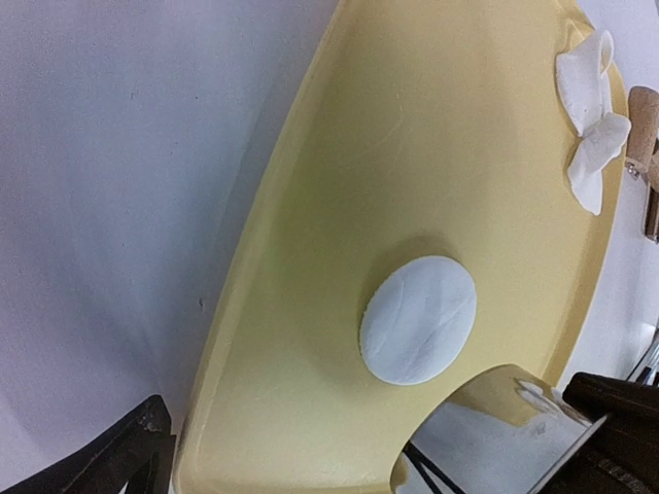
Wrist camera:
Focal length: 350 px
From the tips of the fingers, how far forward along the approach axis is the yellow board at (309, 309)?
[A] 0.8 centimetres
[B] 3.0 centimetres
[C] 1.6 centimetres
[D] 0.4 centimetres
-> [B]
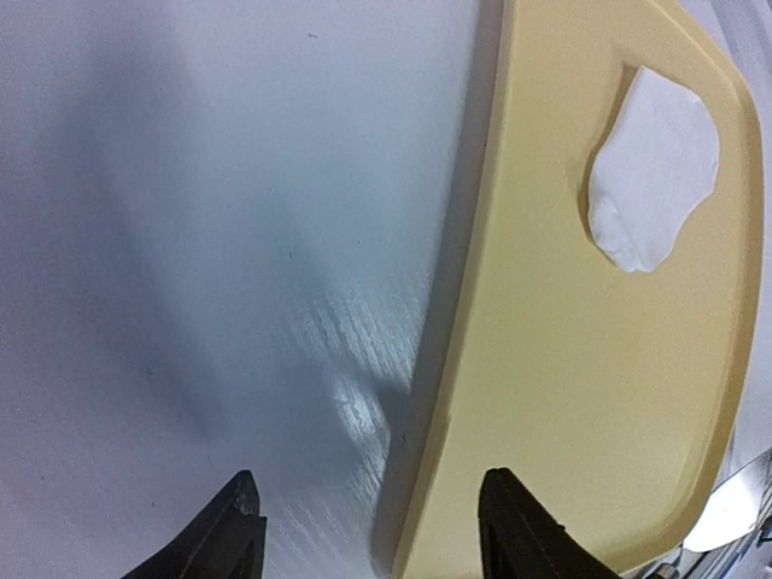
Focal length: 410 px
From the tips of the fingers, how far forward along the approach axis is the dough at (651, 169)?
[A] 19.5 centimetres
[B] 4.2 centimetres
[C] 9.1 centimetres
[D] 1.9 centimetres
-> [C]
